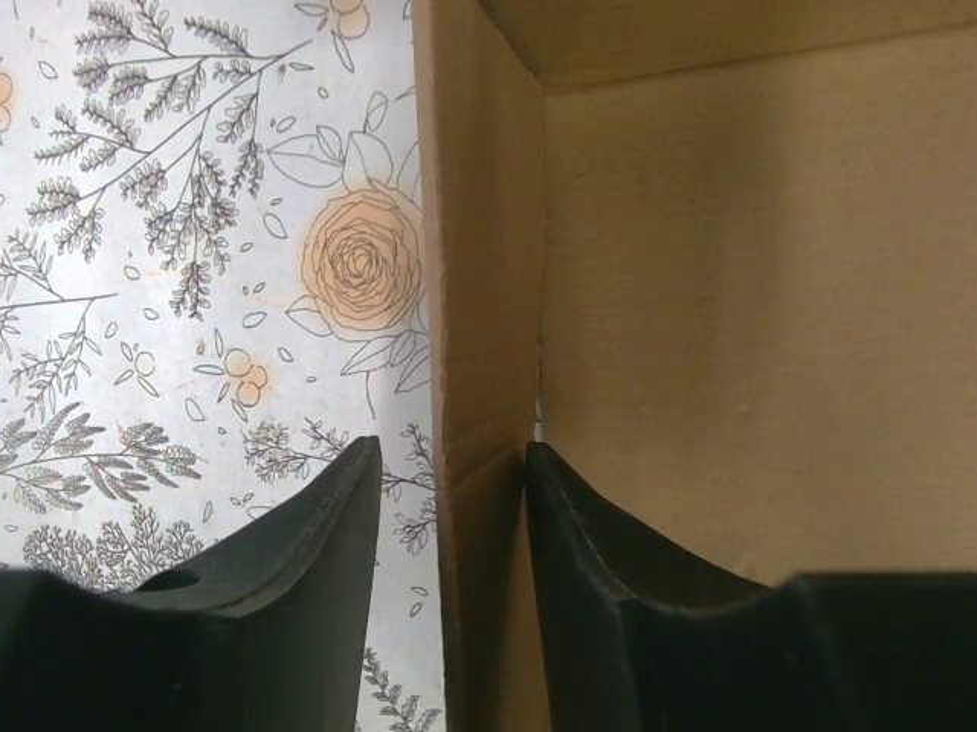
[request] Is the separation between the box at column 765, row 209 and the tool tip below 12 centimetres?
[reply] Yes
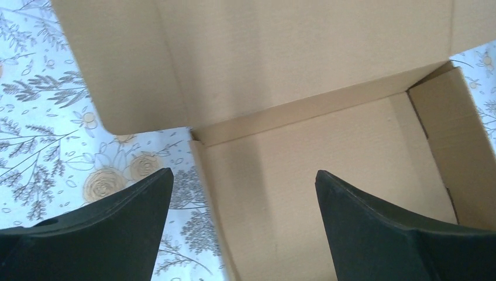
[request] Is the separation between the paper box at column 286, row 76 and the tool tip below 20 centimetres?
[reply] Yes
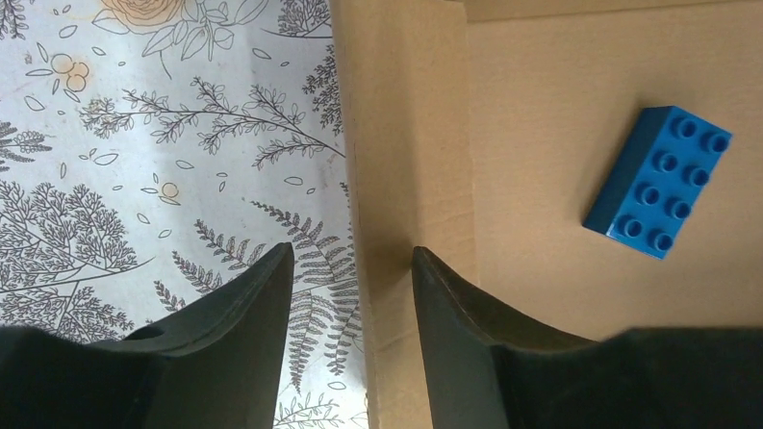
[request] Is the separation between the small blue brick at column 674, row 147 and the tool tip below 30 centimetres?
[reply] Yes
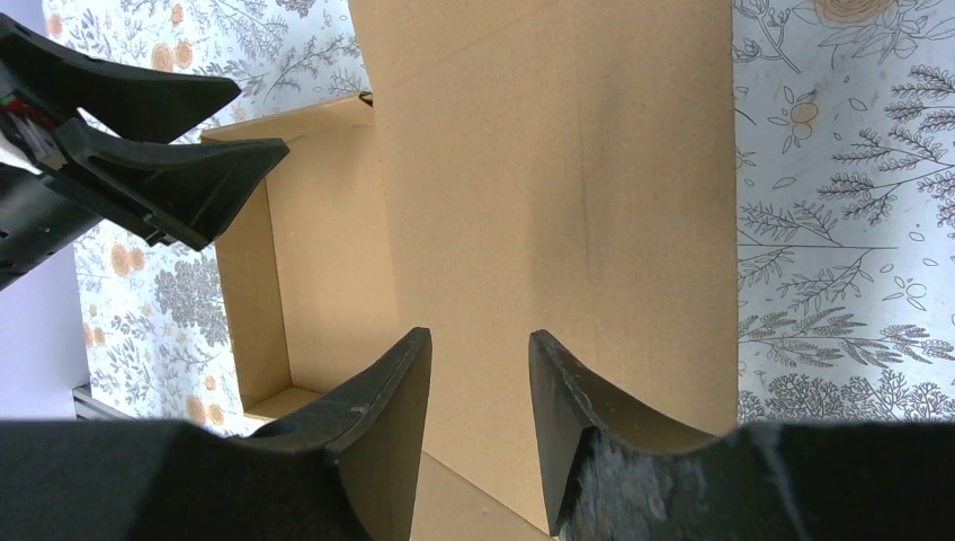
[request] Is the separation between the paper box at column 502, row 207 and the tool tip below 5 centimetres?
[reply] No
